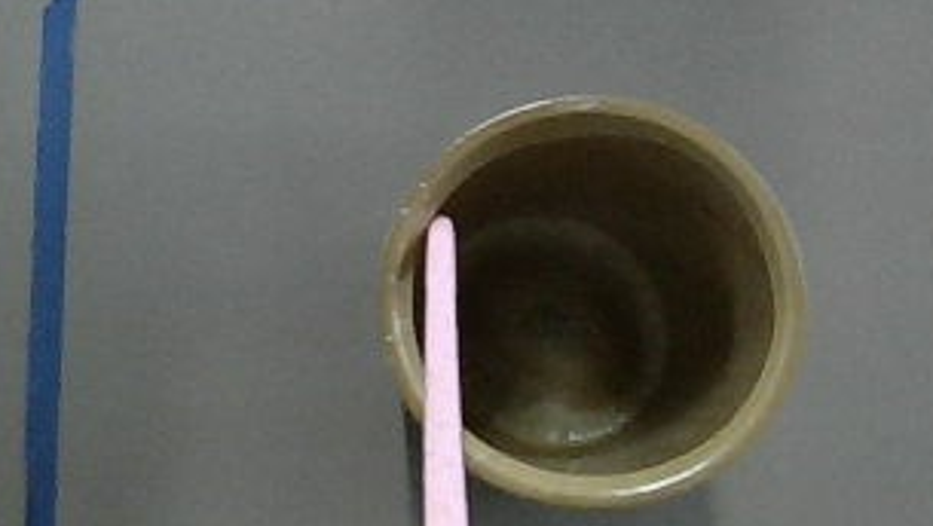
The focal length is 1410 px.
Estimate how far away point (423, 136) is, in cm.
41.4
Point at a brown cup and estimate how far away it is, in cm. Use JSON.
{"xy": [631, 282], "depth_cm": 37.4}
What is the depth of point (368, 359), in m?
0.41
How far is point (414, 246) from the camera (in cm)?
30.1
